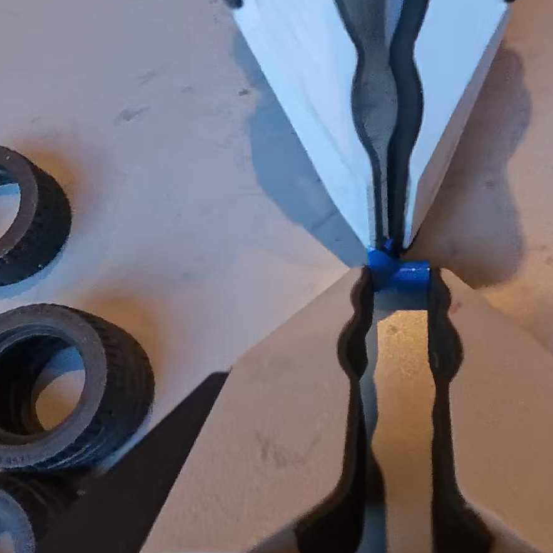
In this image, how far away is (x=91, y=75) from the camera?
0.671 feet

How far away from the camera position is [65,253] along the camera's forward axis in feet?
0.600

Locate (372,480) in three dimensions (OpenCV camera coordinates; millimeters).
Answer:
(28, 57, 134)

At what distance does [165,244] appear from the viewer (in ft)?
0.574

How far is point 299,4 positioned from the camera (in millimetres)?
114

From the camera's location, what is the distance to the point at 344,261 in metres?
0.157

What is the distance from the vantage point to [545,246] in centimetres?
14.1

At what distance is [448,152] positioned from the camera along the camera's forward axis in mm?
129

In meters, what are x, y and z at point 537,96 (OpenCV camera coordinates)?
(0.088, -0.061, 0.158)

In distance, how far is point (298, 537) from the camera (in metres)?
0.065

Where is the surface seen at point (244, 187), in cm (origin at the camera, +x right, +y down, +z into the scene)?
(-0.7, -2.8, 17.5)

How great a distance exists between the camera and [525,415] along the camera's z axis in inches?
2.98

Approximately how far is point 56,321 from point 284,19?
0.094 m
